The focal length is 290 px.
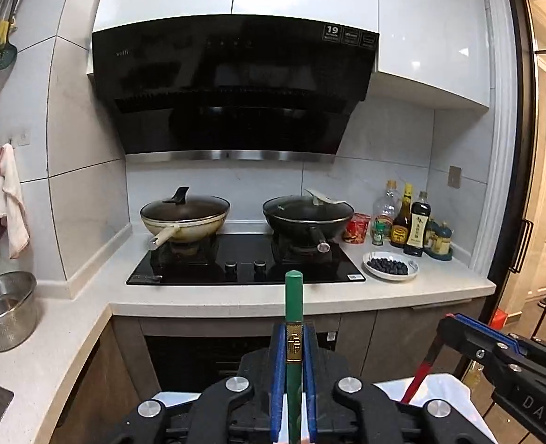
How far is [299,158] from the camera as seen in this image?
1181 mm

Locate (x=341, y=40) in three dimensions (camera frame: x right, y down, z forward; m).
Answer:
(0.191, -0.551, 0.725)

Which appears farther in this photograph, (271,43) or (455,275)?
(455,275)

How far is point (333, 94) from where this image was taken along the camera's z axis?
839 millimetres

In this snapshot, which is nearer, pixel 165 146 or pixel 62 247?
pixel 62 247

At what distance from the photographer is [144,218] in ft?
2.89

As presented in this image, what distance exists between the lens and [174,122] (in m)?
1.00

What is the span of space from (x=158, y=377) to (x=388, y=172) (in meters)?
1.30

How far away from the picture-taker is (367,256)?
38.74 inches

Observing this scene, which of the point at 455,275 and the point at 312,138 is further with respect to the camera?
the point at 312,138

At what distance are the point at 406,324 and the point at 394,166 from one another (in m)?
0.77

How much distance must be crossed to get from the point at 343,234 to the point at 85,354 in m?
1.05

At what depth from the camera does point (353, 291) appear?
80.2 cm

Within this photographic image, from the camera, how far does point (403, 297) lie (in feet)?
2.56

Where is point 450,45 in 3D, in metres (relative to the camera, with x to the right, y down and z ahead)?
(0.617, -0.671, 0.753)

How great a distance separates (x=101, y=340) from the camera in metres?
0.63

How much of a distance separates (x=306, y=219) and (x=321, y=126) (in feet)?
1.34

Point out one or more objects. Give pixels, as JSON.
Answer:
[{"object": "green chopstick", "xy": [294, 418]}]
